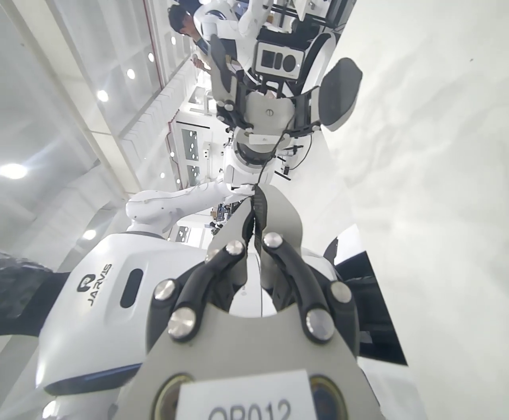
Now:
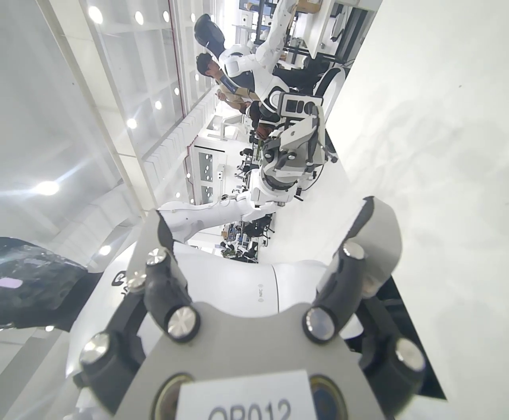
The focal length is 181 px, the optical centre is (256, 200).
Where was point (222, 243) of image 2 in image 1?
[212, 223]
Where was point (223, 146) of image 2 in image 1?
[208, 122]
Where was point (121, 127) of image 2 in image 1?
[90, 101]
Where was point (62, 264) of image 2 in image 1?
[19, 268]
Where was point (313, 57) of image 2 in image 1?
[301, 19]
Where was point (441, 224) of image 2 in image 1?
[431, 229]
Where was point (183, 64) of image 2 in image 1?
[157, 24]
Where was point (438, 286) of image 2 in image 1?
[422, 297]
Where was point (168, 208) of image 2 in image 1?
[140, 198]
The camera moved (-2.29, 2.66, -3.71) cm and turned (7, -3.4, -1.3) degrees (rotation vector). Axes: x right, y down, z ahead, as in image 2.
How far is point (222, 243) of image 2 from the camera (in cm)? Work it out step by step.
Match in image 1: (212, 223)
Lens distortion: small
With the camera's turn undone = (212, 223) rotated by (-7, 3.4, 1.3) degrees = (222, 245)
Shift in y = 245 - 243 = 2 px, too small to triangulate
Depth by eye ≈ 544.5 cm
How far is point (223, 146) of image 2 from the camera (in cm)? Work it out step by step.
Match in image 1: (208, 122)
Lens distortion: small
With the camera's turn undone = (208, 122) rotated by (-7, 3.4, 1.3) degrees = (223, 147)
Shift in y = 147 - 146 = 1 px, too small to triangulate
Depth by eye ≈ 597.6 cm
